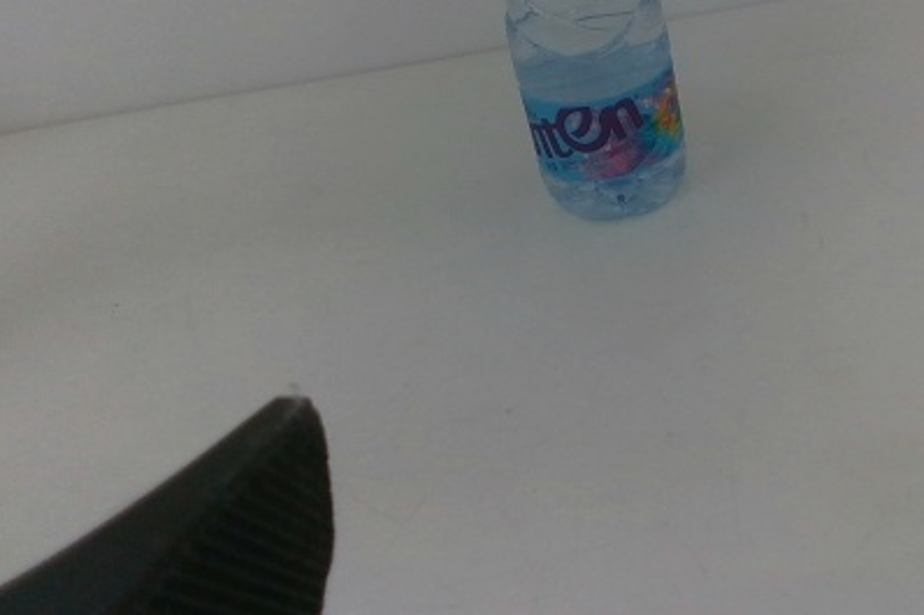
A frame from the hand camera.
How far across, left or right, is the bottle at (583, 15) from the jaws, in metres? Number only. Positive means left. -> +0.011
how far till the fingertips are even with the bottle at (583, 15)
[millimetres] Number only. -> 307
